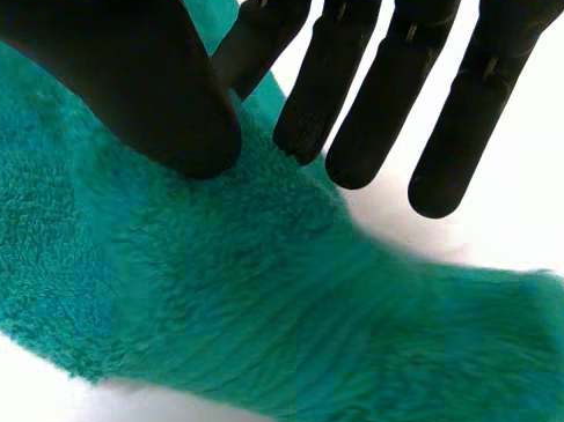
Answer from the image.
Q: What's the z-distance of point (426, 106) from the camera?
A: 27.8 cm
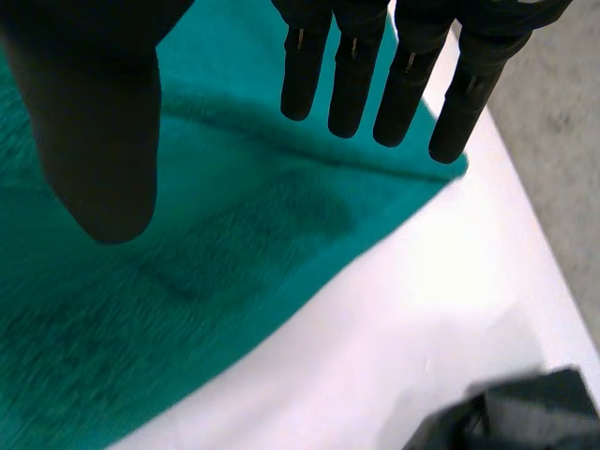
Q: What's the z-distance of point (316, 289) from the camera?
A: 22.2 cm
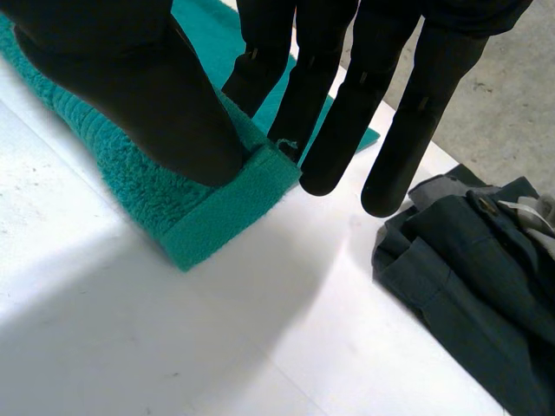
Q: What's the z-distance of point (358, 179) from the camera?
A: 31.4 cm
